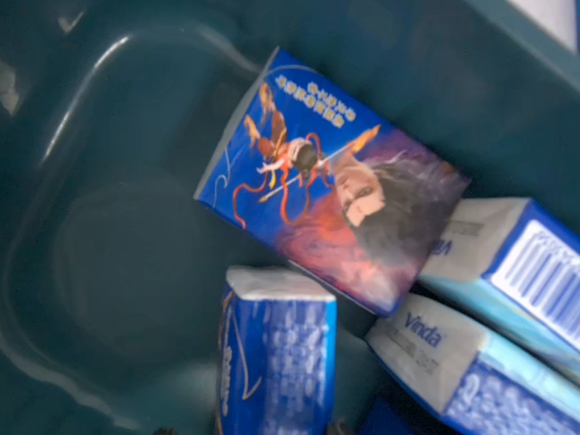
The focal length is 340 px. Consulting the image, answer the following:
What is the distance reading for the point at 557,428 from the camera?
0.100 meters

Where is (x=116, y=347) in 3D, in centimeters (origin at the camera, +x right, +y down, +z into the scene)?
(-6.6, 4.6, 12.1)

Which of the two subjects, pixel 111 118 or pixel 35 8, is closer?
pixel 35 8

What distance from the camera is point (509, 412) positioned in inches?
3.85

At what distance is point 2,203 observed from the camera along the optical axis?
10.5cm

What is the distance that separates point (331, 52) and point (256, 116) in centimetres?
2.7

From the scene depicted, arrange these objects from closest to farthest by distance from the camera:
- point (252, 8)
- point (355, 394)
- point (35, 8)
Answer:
point (35, 8)
point (252, 8)
point (355, 394)

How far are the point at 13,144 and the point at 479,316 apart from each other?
6.07 inches

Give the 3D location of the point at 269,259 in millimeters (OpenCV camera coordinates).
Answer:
(-8, 16, 133)

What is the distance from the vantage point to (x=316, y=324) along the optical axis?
3.36 inches

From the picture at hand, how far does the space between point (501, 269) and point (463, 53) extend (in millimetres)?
52

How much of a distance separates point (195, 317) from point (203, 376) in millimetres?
22

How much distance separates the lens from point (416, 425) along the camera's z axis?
0.422ft

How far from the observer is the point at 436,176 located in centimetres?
12.0

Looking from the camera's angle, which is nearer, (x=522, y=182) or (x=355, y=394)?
(x=522, y=182)

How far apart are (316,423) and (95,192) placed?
10.2 cm

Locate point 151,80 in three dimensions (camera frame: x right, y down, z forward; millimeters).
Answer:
(-50, -46, 123)

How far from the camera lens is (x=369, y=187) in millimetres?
115

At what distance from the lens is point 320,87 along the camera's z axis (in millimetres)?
111

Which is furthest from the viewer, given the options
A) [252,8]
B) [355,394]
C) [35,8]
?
[355,394]

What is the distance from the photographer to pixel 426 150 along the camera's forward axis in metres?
0.119

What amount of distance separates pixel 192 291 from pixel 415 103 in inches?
3.68
